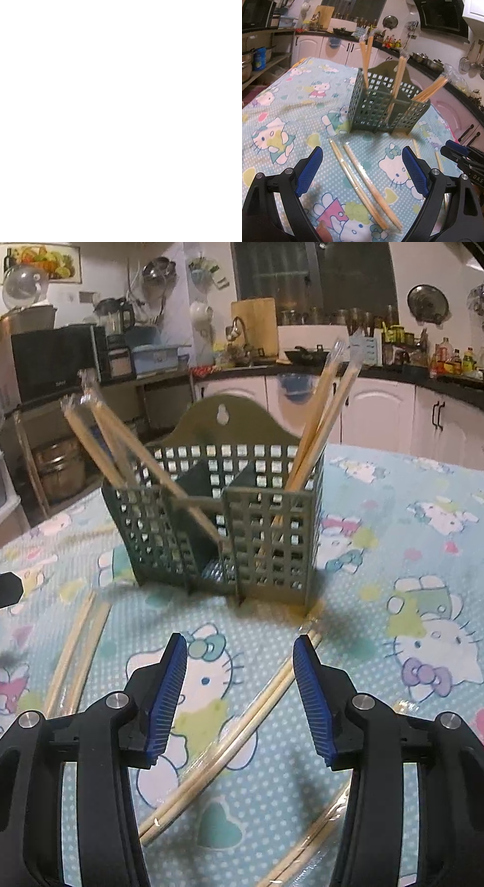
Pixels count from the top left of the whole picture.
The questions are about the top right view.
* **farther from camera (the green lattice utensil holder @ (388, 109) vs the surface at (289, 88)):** surface at (289, 88)
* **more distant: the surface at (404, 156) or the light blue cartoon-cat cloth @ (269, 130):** light blue cartoon-cat cloth @ (269, 130)
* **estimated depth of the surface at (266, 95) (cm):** 24
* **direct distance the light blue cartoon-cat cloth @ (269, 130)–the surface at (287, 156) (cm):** 7
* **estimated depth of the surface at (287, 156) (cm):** 15
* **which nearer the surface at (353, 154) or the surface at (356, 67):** surface at (353, 154)
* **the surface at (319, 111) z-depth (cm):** 26
